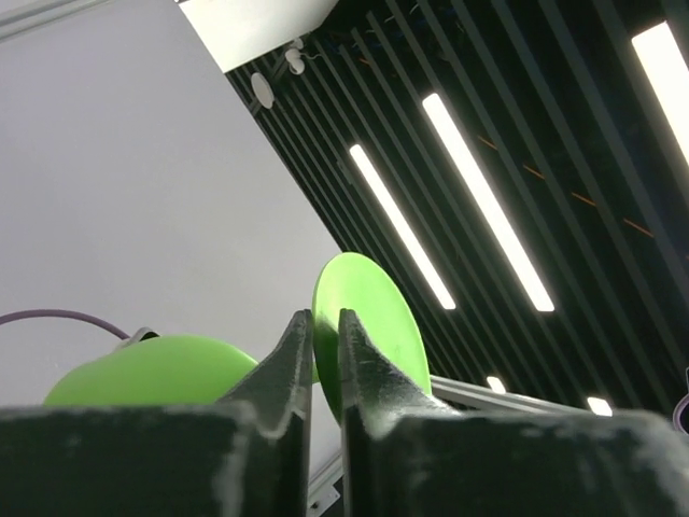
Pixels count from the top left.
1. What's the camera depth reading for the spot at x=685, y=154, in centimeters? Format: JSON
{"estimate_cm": 139}
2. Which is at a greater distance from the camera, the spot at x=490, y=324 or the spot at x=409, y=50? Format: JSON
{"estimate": "spot at x=490, y=324"}
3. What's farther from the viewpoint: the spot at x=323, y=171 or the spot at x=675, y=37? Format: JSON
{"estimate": "spot at x=323, y=171"}
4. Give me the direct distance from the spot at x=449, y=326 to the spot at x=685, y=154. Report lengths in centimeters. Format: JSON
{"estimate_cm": 173}
